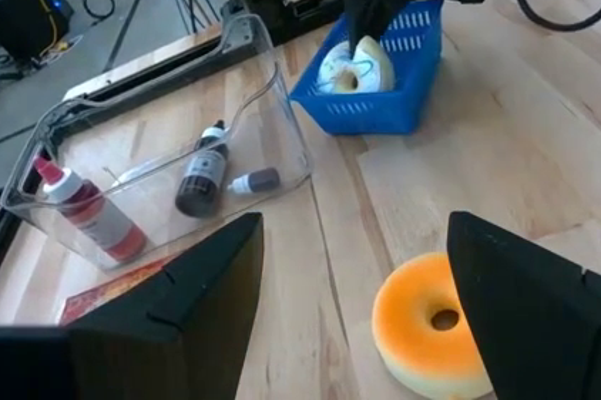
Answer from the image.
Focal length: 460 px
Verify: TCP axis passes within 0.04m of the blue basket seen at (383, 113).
No.
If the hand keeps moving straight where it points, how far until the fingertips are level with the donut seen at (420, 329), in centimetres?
11cm.
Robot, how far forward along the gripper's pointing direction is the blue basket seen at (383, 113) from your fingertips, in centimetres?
29cm.
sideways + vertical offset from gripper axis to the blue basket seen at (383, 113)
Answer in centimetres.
Right 5cm; down 5cm.
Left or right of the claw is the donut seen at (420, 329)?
Right.
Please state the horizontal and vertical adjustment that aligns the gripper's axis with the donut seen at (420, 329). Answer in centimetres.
Right 5cm; down 12cm.
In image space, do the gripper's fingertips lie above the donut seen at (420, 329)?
Yes.
